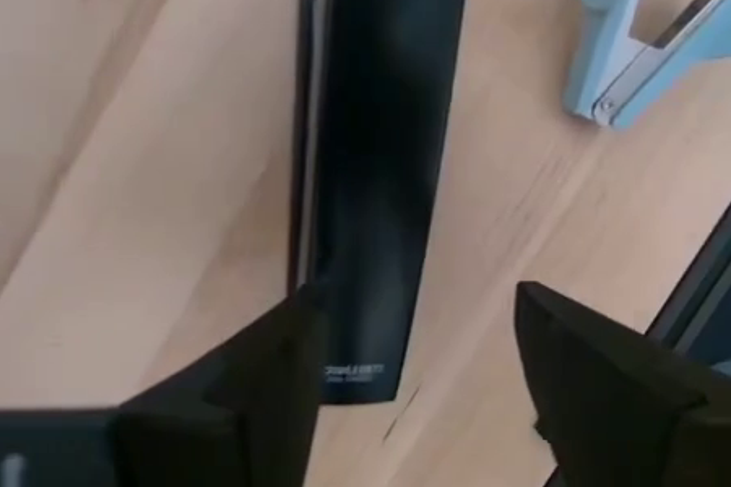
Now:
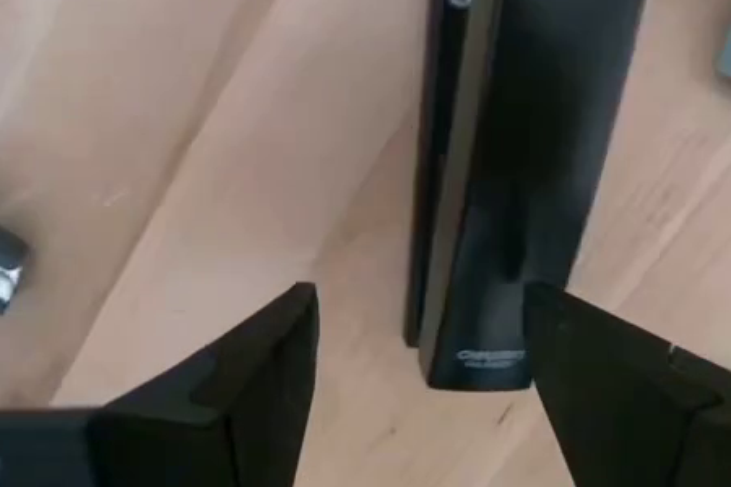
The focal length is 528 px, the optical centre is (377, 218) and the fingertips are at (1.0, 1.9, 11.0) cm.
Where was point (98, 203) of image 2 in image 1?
out of view
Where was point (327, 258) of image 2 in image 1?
[209, 282]
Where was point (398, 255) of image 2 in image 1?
[278, 279]
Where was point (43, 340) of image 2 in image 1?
out of view
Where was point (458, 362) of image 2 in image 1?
[324, 382]
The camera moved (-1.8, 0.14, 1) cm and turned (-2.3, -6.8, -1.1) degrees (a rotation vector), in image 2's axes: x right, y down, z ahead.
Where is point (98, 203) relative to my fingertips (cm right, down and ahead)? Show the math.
Same point in image 1: out of view, so can't triangulate
Depth by eye ≈ 14.9 cm
Right of the camera = (x - centre x) × depth / focal length = (98 - 377) × 14.9 / 528 = -7.9 cm
Down from the camera = (y - centre y) × depth / focal length = (203 - 218) × 14.9 / 528 = -0.4 cm
From the fingertips = (right, down, depth) - fingertips = (-7.9, -0.4, 14.9) - (1.0, 1.9, 11.0) = (-8.9, -2.3, 3.9) cm
Between the fingers? no
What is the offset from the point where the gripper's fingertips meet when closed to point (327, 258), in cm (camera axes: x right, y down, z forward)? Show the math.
Same point in image 1: (209, 282)
Lens distortion: small
Corrected for the turn = (209, 282) rotated by (2.3, 6.8, 1.1) degrees = (275, 256)
Disparity in x = 275 - 327 = -52 px
Pixels from centre = 275 - 377 = -102 px
Depth = (focal length × move right - pixels from centre × move ahead) / disparity = (528 × (-1.8) - (-102) × 1) / (-52) = (-950.4 - (-102)) / (-52) = -848.4 / (-52) = 16.3 cm
Right of the camera = (x - centre x) × depth / focal length = (327 - 377) × 16.3 / 528 = -1.5 cm
Down from the camera = (y - centre y) × depth / focal length = (258 - 218) × 16.3 / 528 = 1.2 cm
From the fingertips = (right, down, depth) - fingertips = (-1.5, 1.2, 16.3) - (1.0, 1.9, 11.0) = (-2.5, -0.7, 5.3) cm
Between the fingers? no
